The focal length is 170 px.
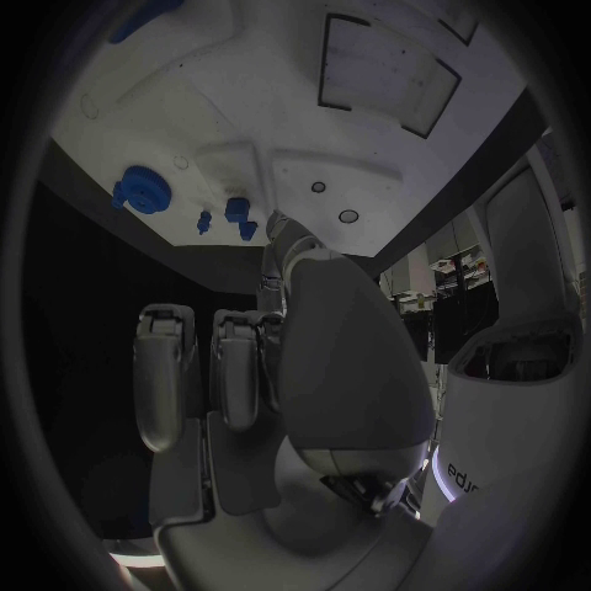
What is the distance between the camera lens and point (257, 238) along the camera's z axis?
0.778ft

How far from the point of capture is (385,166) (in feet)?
0.355

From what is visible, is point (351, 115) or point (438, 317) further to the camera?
point (438, 317)

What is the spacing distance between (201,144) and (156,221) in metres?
0.161

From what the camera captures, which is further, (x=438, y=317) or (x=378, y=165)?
(x=438, y=317)

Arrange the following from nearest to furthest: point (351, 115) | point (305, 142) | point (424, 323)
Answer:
point (351, 115), point (305, 142), point (424, 323)

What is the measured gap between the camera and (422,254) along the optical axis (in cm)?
133.8

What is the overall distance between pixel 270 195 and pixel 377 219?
0.118 meters

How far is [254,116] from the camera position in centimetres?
8.5

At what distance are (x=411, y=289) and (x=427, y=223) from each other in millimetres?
1430

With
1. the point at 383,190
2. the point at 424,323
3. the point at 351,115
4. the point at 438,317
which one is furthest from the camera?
the point at 424,323

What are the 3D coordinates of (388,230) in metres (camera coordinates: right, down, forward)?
(0.128, -0.068, 0.191)

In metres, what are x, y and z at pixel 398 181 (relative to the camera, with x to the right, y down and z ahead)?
(0.091, -0.078, 0.111)

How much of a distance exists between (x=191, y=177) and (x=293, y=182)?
10.3 cm

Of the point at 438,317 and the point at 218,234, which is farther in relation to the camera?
the point at 438,317

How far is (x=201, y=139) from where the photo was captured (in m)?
0.097

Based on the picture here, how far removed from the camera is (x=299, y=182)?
13.2cm

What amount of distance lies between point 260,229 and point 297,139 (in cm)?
12.2

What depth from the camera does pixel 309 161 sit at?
11.1 cm

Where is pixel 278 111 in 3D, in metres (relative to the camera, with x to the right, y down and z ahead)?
(-0.008, -0.096, 0.082)

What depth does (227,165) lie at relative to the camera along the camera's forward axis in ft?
0.384

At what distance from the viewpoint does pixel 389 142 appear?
0.290ft

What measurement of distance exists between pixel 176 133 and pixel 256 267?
0.968ft
